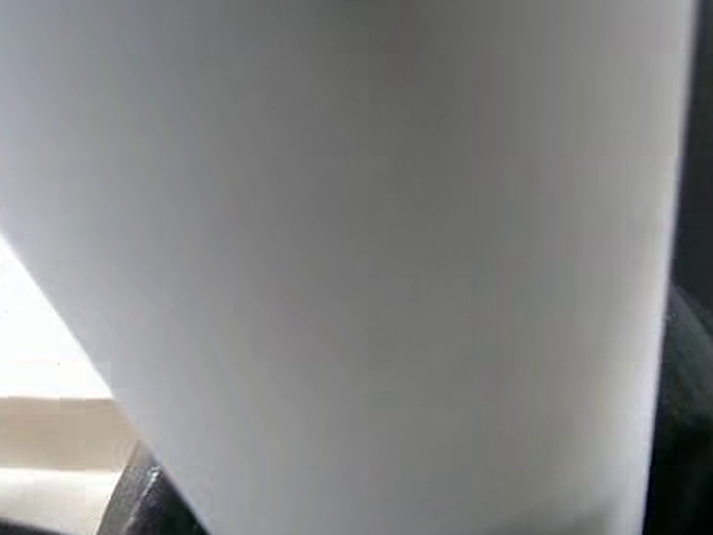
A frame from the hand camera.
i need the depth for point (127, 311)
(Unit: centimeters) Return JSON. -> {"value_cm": 5.5}
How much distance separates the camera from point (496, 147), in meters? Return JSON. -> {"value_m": 0.045}
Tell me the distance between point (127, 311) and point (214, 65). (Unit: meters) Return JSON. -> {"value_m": 0.023}
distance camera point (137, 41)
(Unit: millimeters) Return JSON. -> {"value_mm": 42}
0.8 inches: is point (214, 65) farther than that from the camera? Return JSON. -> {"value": true}
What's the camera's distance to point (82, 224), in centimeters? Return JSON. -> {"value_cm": 5.0}
